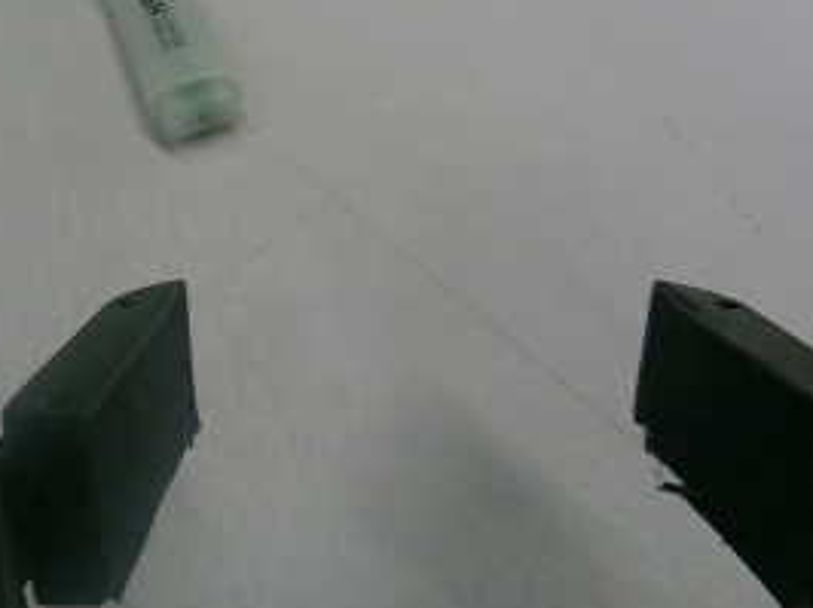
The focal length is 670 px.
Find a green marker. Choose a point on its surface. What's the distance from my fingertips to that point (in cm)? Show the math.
Where the fingertips would meet: at (409, 325), depth ≈ 11.2 cm
Green marker: at (178, 65), depth ≈ 17.7 cm
Ahead = object depth − fingertip depth = 17.7 − 11.2 = 6.5 cm
Right of the fingertips ≈ -5.6 cm
Down from the fingertips ≈ -6.6 cm
Distance = √(ahead² + right² + down²) = √(6.5² + (-5.6)² + (-6.6)²) = 10.8 cm
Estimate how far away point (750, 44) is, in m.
0.209
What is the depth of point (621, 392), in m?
0.147
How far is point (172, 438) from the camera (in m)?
0.089
